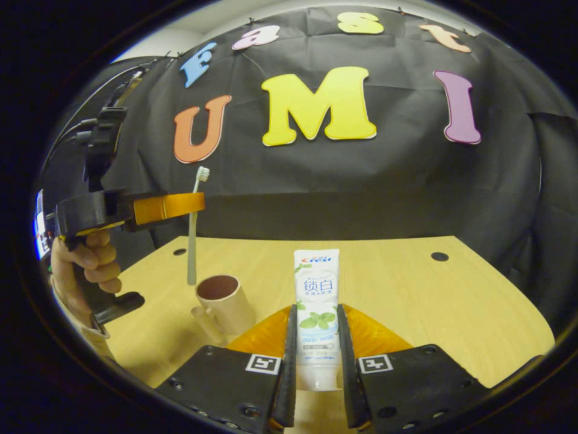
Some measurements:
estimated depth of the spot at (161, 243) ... 866 mm
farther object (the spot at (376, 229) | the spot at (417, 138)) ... The spot at (376, 229)
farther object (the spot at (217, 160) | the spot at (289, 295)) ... The spot at (217, 160)
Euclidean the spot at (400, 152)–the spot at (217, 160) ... 603 mm
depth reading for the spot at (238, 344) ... 79 mm
